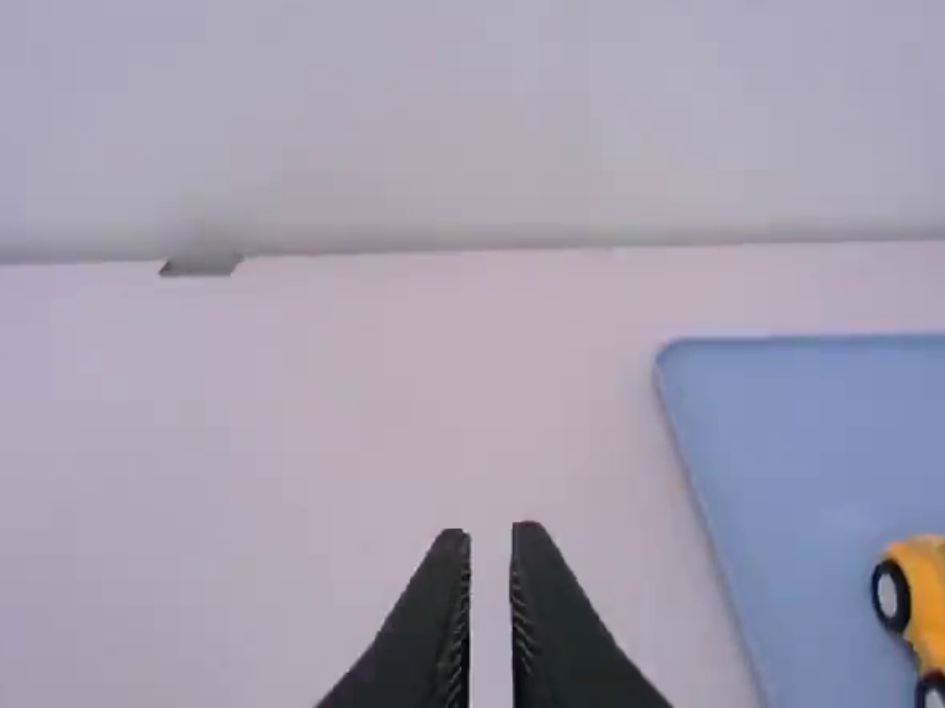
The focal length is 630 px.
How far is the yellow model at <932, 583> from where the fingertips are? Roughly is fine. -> 10in.
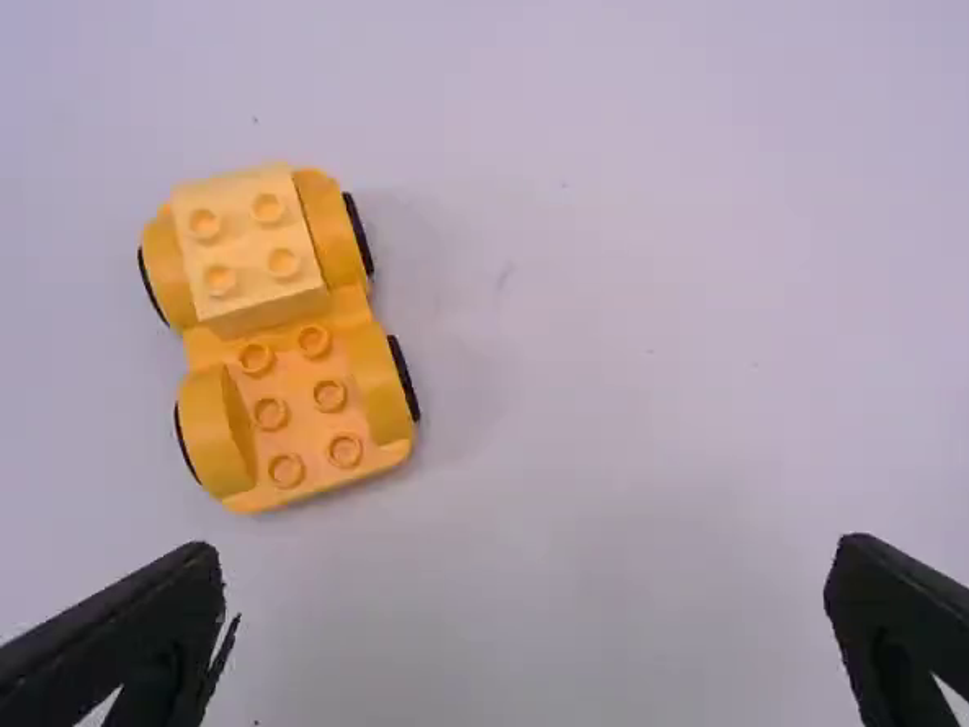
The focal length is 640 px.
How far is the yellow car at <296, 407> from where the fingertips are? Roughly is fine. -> 4in.
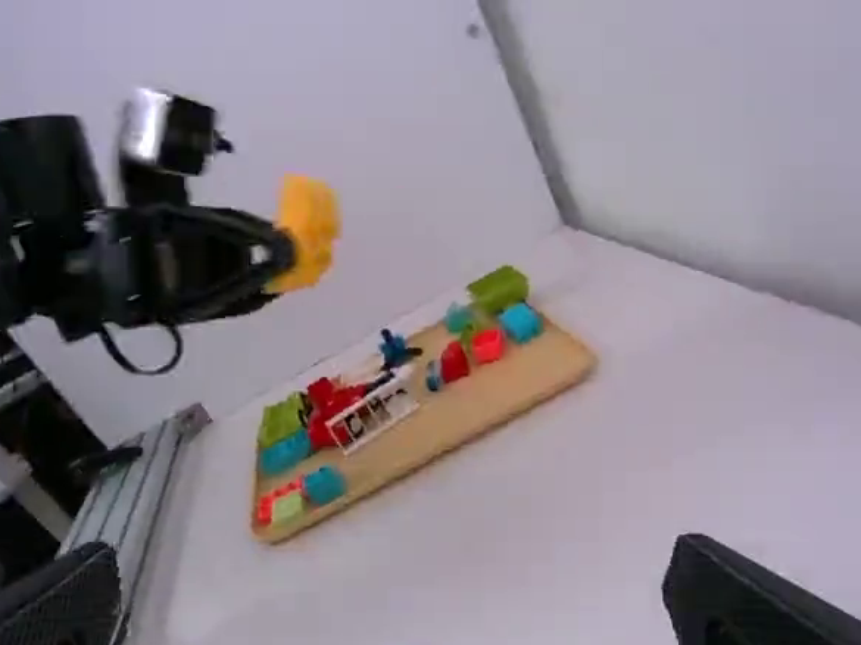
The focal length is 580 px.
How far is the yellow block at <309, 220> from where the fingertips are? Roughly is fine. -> 10in.
